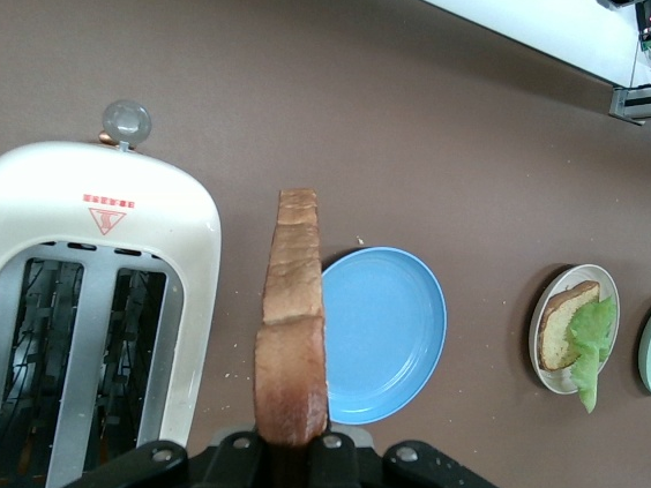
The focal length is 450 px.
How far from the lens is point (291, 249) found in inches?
6.59

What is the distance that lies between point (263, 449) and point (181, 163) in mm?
321

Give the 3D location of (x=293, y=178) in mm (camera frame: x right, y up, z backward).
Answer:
(-31, 65, -443)

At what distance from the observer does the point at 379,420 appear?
1.763ft

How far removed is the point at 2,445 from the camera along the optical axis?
22.9cm

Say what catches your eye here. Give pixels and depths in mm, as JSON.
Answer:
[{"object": "white toaster", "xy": [103, 233], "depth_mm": 227}, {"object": "blue plate", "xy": [380, 337], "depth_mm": 512}]

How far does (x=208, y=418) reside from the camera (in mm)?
438

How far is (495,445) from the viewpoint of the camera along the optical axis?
2.103 feet

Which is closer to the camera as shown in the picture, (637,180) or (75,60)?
(75,60)

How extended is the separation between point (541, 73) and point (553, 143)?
96 millimetres

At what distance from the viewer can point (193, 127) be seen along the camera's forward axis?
393 mm

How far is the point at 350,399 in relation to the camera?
1.643 ft

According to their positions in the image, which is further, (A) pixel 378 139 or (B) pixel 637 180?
(B) pixel 637 180

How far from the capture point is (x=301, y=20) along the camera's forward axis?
1.388 feet

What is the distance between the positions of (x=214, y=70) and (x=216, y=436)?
0.341m

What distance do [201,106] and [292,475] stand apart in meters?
0.347

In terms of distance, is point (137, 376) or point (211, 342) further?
point (211, 342)

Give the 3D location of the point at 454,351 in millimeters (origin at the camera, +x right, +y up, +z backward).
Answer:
(166, -139, -577)
